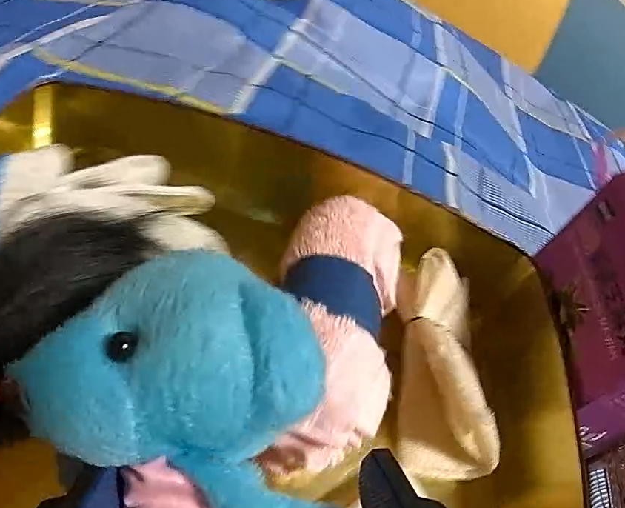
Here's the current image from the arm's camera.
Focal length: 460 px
Prompt: Not the pixel distance, the real one: how far is the surface at (x=494, y=139) from the surface at (x=483, y=377) (cm)? Return JSON.
Response: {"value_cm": 39.4}

Prompt: Estimate the camera's range to the surface at (x=494, y=139). I need it in cm. Return JSON.
Response: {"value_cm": 53.0}

Prompt: Looking at this photo, what's the depth of the surface at (x=483, y=377) (cm)? Return JSON.
Response: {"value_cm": 22.5}

Prompt: Is the surface at (x=383, y=269) nearer to the camera than the surface at (x=399, y=116), or the other way round? Return JSON.
Response: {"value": "surface at (x=383, y=269)"}

Prompt: For this image, determine the depth of the surface at (x=91, y=438). I need it in cm. Return JSON.
Response: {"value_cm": 8.2}

